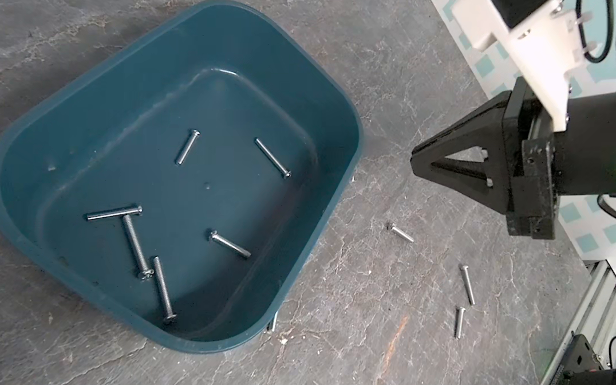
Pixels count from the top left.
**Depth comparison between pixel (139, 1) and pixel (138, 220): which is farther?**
Pixel (139, 1).

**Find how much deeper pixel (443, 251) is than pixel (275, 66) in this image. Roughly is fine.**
7 cm.

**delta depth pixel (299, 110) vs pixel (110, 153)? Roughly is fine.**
9 cm.

